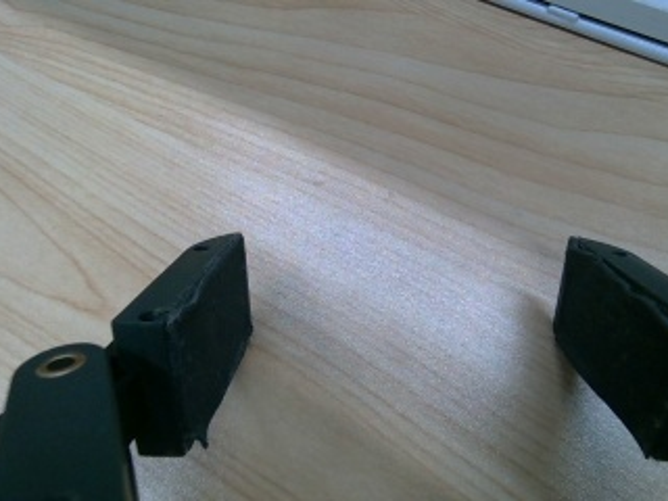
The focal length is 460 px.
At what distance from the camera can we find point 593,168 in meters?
0.121

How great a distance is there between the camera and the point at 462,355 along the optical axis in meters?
0.100

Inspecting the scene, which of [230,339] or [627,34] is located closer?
[230,339]

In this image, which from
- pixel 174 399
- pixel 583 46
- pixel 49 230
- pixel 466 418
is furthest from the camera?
pixel 583 46

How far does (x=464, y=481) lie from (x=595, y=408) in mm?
33

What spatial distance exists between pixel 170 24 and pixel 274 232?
0.094 m

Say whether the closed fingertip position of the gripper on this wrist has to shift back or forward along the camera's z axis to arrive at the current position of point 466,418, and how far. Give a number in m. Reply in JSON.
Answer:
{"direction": "back", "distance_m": 0.018}

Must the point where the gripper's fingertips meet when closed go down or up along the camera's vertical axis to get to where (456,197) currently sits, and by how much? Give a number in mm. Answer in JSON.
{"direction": "up", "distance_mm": 21}

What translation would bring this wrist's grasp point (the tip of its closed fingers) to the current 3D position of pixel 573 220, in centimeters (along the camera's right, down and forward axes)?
(4.5, -1.4, 0.3)

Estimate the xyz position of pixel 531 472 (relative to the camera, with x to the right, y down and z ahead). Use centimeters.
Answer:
(4.0, 4.5, 8.8)

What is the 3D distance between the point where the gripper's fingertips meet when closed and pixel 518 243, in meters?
0.031

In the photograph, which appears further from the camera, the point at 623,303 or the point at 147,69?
the point at 147,69

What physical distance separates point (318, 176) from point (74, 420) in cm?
8.6

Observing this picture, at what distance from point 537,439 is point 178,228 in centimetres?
9.8

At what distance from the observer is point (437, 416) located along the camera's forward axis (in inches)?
3.71

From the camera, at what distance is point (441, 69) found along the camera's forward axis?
0.142 m

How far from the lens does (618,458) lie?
88 mm

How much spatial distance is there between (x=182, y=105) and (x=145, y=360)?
0.099 m

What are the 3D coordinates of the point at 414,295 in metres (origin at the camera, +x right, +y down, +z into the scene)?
(0.019, 0.011, 0.107)

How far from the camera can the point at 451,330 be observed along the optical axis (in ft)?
0.337

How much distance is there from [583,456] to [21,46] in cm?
20.1

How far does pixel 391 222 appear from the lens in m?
0.117

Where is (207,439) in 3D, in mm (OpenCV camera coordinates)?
(-26, 39, 95)

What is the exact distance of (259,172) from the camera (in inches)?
5.02

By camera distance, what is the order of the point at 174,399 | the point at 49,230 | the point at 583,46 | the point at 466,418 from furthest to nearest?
the point at 583,46, the point at 49,230, the point at 466,418, the point at 174,399

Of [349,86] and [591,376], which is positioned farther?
[349,86]

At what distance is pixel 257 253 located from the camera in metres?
0.115
